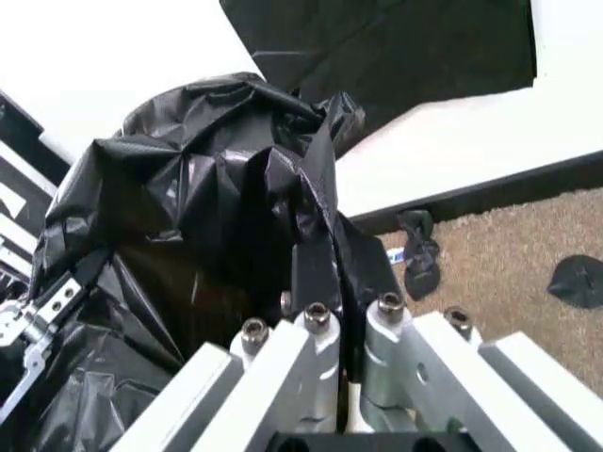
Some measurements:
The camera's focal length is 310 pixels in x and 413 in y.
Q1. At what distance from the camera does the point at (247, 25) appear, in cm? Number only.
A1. 39.4

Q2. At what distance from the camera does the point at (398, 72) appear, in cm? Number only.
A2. 39.9

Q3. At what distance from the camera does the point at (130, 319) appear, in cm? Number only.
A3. 22.9

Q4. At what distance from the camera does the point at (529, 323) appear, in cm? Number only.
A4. 42.7

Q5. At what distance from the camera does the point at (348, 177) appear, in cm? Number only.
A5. 58.3

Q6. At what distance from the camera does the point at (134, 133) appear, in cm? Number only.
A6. 18.8

